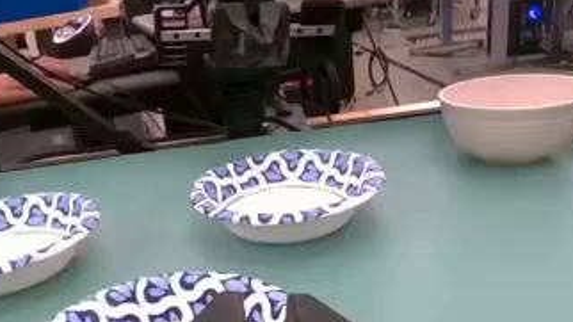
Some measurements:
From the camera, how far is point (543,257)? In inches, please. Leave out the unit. 17.2
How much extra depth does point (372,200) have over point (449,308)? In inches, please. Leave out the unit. 7.1
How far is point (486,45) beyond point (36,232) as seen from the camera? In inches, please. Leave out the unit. 181.5
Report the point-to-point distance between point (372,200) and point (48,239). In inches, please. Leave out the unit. 12.4
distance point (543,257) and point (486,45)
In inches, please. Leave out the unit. 198.8
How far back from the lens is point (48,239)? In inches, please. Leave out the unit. 21.2
